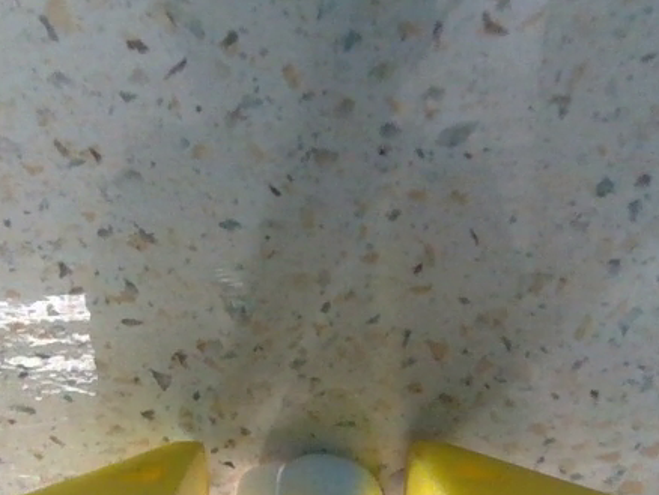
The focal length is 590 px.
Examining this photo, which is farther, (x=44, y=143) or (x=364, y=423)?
(x=364, y=423)

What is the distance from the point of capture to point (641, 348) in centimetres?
8.6

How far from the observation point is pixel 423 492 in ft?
0.266

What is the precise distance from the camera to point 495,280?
8.1 cm

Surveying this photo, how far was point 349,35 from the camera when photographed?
0.067 m

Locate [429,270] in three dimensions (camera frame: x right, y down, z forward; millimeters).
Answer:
(13, 3, 80)

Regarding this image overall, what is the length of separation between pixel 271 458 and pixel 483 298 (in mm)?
42

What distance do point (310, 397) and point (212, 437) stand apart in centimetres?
1.7

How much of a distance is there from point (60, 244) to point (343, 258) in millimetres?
37

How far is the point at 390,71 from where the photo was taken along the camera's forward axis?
68mm

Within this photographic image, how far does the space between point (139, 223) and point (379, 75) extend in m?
0.035

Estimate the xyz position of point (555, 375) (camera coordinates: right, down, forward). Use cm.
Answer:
(3.3, 1.9, 8.8)

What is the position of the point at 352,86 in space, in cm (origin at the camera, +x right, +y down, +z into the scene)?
(0.3, -1.9, 6.9)

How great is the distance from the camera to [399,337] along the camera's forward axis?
0.084m

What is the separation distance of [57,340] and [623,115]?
80mm

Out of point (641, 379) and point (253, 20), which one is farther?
point (641, 379)

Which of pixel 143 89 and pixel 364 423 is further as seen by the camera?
pixel 364 423

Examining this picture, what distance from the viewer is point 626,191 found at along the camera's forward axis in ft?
0.249

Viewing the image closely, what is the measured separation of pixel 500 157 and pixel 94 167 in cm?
5.0

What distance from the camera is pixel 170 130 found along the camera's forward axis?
7.0 centimetres

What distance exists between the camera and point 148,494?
0.231 feet
